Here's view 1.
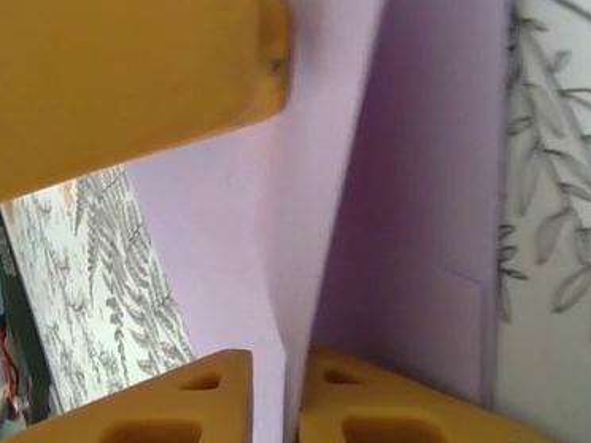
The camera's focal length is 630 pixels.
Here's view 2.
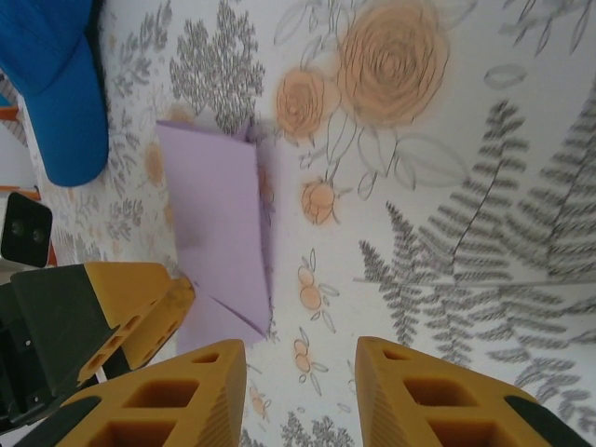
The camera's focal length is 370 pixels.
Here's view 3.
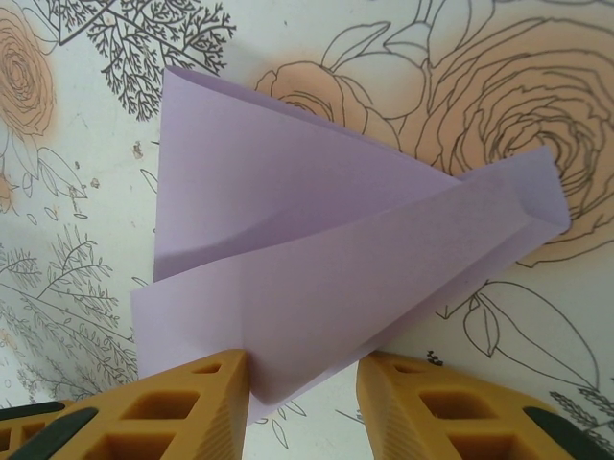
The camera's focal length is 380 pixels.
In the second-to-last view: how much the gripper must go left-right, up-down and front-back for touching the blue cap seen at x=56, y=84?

Left by 7.6 inches / up by 1.7 inches / forward by 9.4 inches.

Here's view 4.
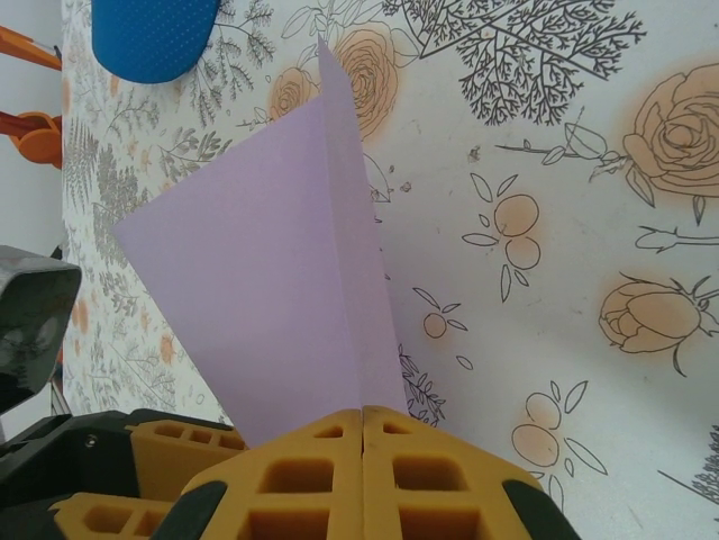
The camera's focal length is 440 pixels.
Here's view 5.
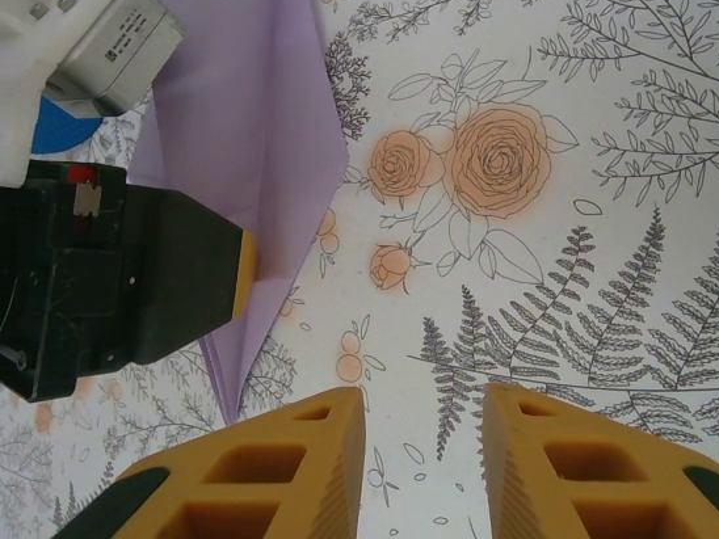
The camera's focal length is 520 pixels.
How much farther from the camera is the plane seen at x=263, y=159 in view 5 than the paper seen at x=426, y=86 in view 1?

6.6 inches.

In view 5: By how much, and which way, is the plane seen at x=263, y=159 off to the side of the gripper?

Left by 2.9 inches.

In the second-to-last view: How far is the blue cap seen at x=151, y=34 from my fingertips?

9.9 inches.

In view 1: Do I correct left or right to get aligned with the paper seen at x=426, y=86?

Right.

